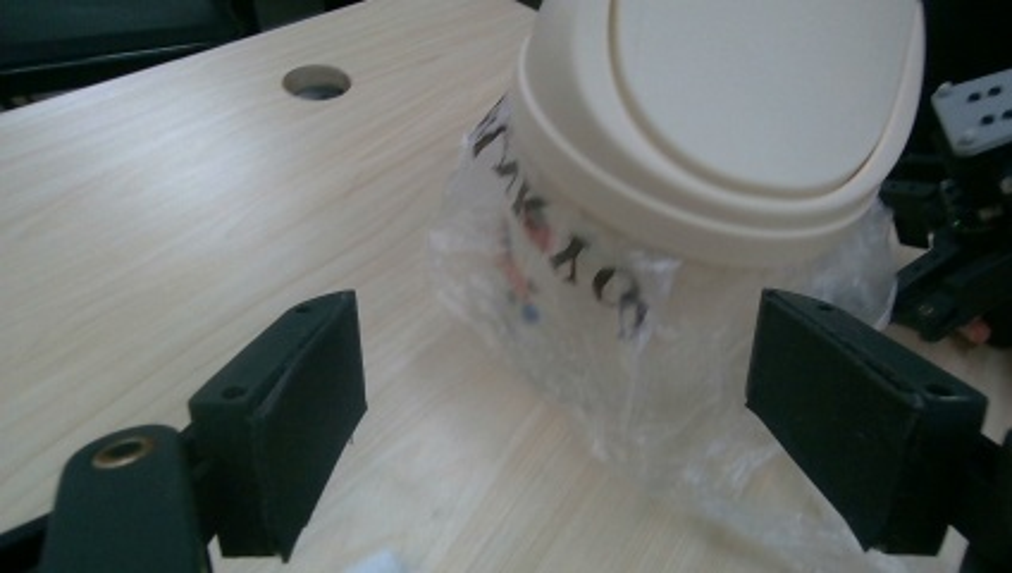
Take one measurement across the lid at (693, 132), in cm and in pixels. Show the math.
Real size ≈ 12.4 cm
Opposite edges: (516, 132), (908, 132)
Size in the image = 908 − 516 = 392 px
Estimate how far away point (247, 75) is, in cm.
38.5
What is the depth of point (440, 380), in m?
0.250
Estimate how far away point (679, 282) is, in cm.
16.5
